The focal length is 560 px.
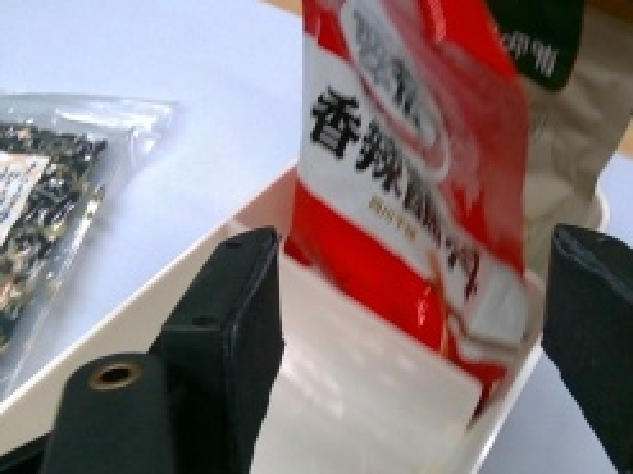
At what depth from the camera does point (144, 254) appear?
310mm

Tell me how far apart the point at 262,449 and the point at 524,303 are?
0.135 m

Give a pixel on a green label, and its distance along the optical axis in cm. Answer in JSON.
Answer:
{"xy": [529, 6], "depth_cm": 18.3}

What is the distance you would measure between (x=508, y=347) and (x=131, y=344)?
150 millimetres

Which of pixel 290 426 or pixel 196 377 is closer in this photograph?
pixel 196 377

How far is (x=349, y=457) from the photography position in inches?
9.45

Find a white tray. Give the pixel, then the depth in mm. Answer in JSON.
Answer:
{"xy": [144, 306], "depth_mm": 235}

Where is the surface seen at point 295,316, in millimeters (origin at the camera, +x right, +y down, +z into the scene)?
(-9, 39, 275)

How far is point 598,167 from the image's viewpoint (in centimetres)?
20.2

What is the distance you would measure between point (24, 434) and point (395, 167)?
0.551ft

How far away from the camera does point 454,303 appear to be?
0.199 meters

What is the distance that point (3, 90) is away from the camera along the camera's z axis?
15.40 inches

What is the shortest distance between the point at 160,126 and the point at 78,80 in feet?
0.280

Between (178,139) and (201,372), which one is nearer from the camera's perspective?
(201,372)

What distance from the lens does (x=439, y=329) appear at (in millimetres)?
219

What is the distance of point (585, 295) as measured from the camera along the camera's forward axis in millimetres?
82

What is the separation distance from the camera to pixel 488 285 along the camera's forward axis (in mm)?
174

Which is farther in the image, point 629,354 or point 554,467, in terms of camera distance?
point 554,467

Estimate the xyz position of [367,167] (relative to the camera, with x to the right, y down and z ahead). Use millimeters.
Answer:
(21, -28, 228)
